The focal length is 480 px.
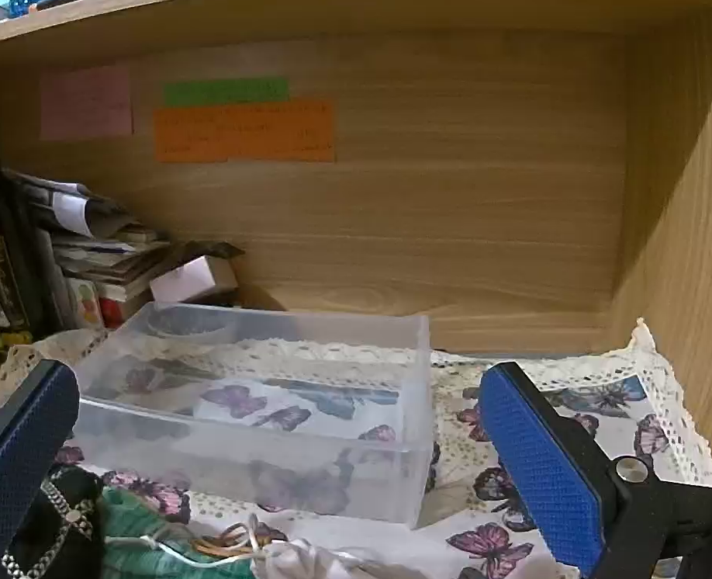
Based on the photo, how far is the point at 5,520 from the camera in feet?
0.204

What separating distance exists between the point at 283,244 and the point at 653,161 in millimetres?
399

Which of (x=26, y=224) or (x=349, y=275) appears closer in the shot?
(x=26, y=224)

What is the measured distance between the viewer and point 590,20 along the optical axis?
1.084 feet

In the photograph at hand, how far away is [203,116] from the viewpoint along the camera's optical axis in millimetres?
479

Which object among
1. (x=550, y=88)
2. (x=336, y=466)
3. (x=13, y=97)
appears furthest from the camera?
(x=13, y=97)

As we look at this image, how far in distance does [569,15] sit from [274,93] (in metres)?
0.304

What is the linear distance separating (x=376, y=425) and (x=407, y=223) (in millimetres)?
216

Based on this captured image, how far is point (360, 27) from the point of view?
0.391 metres

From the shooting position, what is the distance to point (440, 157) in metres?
0.470

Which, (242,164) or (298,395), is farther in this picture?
(242,164)

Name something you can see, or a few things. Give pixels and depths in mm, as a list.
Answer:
- black pouch (56,542): 177 mm

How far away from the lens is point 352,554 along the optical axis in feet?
0.861

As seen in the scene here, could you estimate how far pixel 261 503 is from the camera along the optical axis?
0.301 meters

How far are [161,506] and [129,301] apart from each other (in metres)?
0.241

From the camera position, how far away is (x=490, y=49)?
0.422 m

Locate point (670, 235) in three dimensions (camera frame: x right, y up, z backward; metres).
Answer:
(0.283, 0.037, -0.358)

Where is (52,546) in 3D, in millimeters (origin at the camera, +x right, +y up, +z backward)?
(-140, -133, -175)
